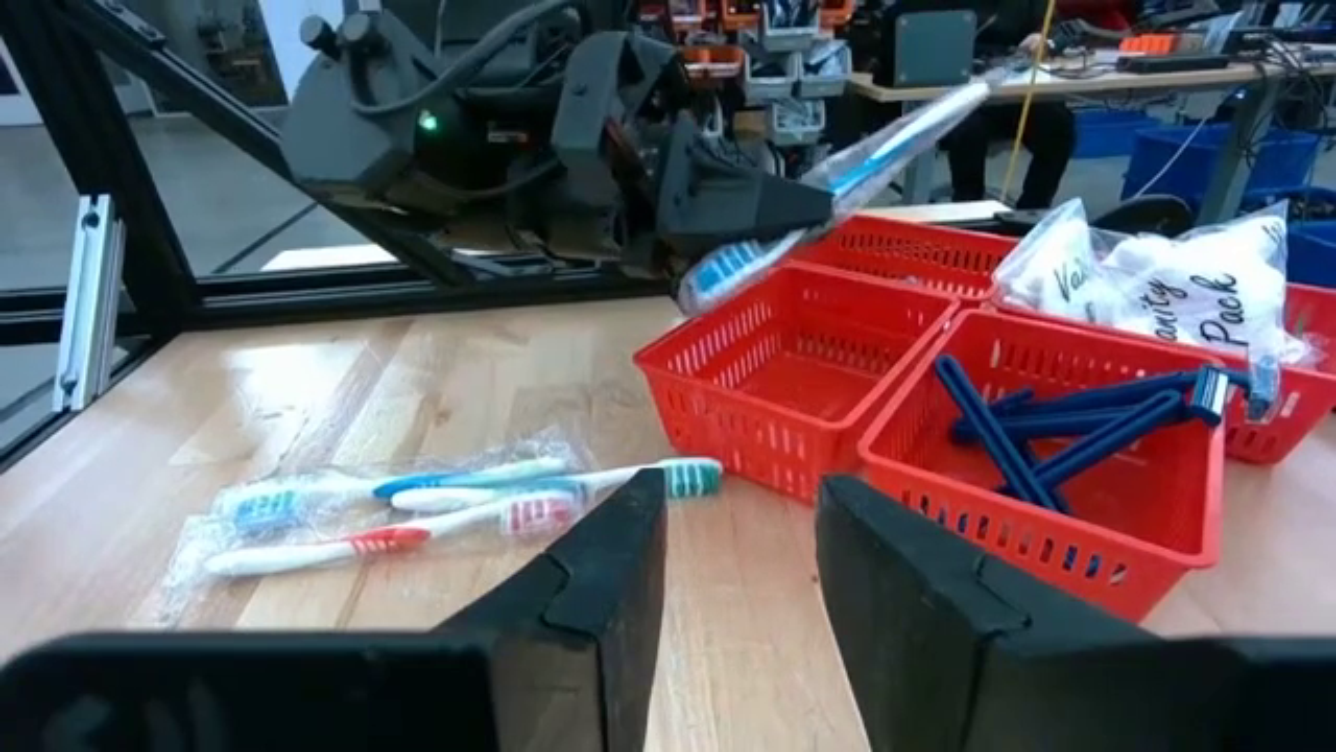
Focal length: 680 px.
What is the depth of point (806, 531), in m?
0.298
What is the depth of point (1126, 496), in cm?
30.4
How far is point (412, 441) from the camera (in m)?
0.374
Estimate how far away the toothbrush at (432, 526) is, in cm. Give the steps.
Real size ≈ 16.6 cm
Edge pixels: (204, 562), (582, 504)
Apparent size = sqrt((582 - 204)^2 + (562 - 504)^2) = 382 px
Distance = focal length * real size / apparent size = 680 * 16.6 / 382 = 29.5 cm
